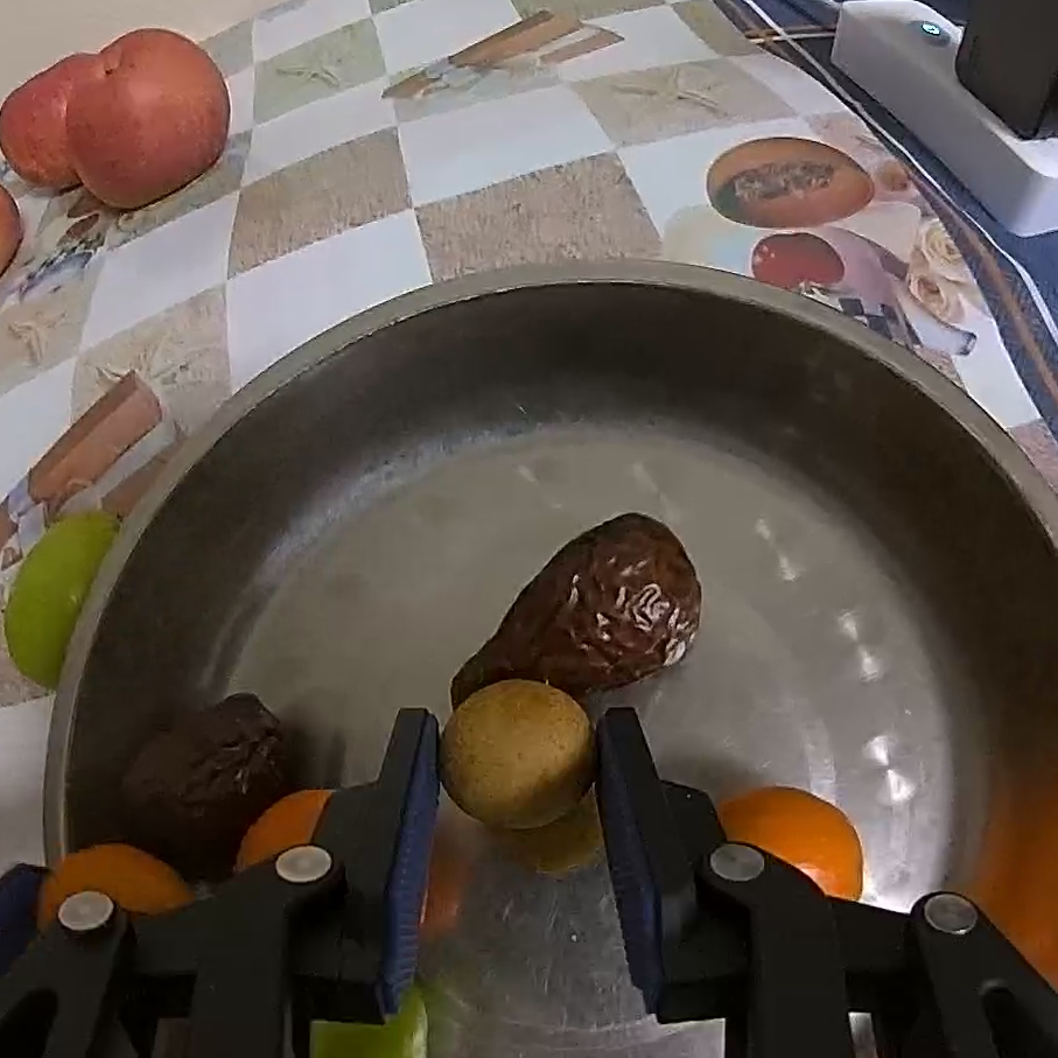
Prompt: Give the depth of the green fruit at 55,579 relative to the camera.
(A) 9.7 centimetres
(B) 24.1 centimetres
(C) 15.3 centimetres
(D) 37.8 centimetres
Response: (C) 15.3 centimetres

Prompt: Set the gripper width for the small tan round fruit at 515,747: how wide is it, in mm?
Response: 25 millimetres

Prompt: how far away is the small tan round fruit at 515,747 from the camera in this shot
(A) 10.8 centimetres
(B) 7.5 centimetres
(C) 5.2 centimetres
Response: (A) 10.8 centimetres

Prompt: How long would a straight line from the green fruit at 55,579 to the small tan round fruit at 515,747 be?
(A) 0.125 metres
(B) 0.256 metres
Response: (A) 0.125 metres

